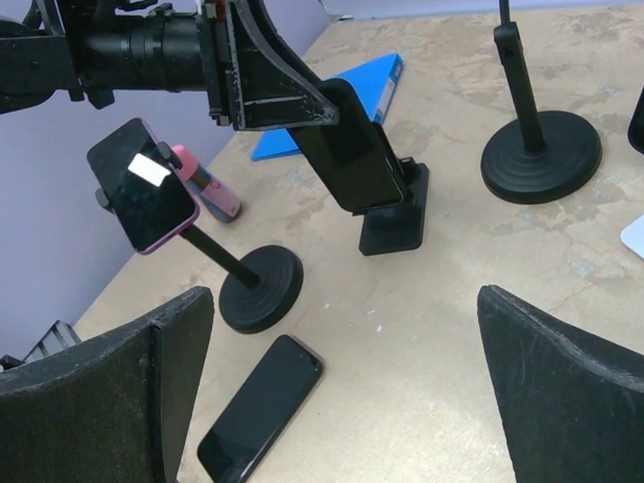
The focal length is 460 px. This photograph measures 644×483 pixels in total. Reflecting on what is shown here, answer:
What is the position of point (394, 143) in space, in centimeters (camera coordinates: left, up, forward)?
(-9.2, 12.4, 57.4)

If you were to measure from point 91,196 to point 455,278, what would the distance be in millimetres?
567

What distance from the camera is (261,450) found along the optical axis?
1.364 ft

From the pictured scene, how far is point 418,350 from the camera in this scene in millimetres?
398

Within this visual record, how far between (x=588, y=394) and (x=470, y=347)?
1.025ft

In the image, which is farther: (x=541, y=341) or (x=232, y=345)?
(x=232, y=345)

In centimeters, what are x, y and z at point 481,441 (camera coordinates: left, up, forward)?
(-11.9, -14.9, 33.0)

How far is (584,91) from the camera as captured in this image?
18.26 inches

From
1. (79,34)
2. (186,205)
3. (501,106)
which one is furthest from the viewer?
(501,106)

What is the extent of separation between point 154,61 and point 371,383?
0.311 meters

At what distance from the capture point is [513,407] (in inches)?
4.50

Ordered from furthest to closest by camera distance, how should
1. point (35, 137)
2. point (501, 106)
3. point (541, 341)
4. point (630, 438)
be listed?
point (35, 137) > point (501, 106) > point (541, 341) > point (630, 438)

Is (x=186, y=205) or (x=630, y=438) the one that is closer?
(x=630, y=438)

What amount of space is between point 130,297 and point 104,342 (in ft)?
2.091

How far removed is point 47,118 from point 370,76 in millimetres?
453

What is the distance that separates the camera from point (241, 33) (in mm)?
327

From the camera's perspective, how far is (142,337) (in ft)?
0.336

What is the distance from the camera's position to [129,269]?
2.409 feet

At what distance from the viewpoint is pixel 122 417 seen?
9.2cm

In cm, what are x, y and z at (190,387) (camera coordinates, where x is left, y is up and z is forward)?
(3.7, -4.1, 13.0)

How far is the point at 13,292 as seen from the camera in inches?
26.89

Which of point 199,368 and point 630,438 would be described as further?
point 199,368

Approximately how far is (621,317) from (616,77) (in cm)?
27.3
